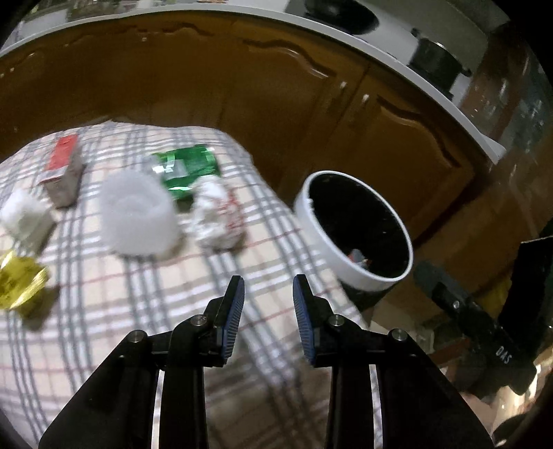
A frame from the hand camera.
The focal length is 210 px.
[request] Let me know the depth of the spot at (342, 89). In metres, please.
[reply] 0.474
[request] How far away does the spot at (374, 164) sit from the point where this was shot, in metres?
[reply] 0.566
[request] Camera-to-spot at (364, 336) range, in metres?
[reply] 0.068
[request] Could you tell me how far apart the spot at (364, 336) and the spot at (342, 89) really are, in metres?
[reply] 0.612
